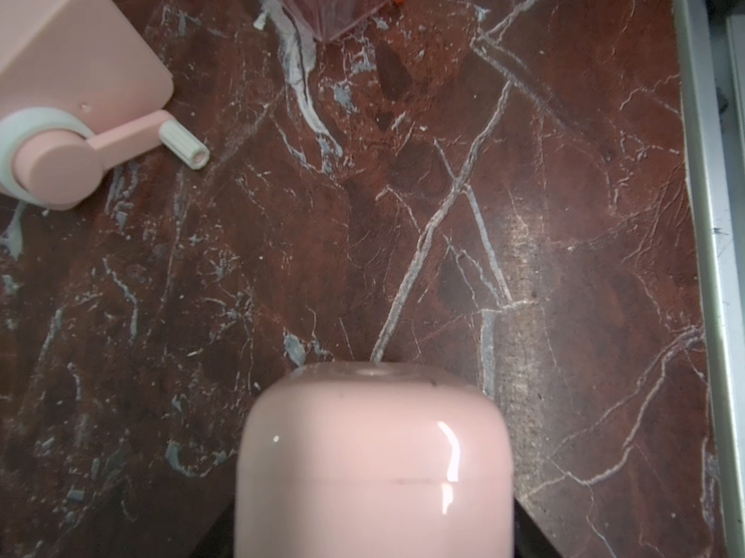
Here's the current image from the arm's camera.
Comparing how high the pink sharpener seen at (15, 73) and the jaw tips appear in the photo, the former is higher.
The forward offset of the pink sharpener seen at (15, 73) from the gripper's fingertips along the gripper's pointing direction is 7.1 centimeters.
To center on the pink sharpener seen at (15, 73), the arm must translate left.
